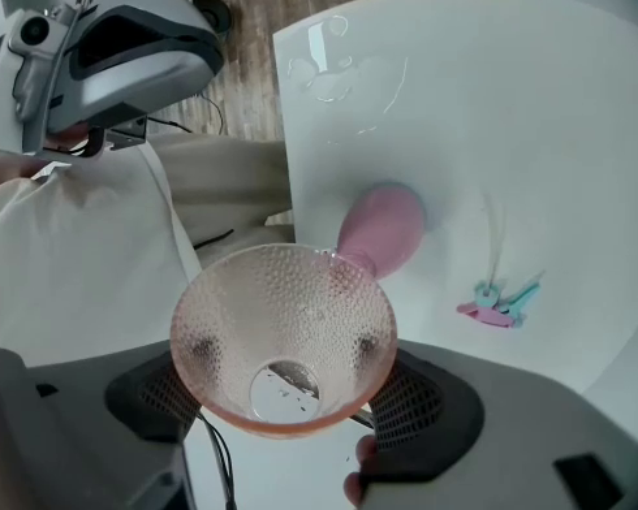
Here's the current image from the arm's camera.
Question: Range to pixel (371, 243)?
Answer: Roughly 14.1 cm.

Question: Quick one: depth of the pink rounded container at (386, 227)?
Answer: Maybe 15.5 cm.

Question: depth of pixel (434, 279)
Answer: That's 25.7 cm.

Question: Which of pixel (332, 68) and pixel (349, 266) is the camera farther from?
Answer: Pixel (332, 68) is the farther one.

